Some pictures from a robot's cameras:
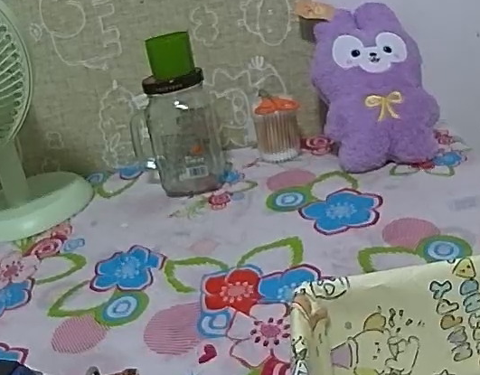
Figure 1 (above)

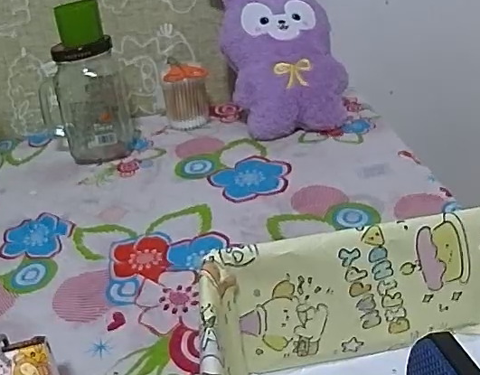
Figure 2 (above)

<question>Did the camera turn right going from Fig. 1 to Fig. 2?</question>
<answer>Yes.</answer>
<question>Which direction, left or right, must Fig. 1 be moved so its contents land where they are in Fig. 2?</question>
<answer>Left.</answer>
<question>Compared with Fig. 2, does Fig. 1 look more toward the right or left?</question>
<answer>Left.</answer>
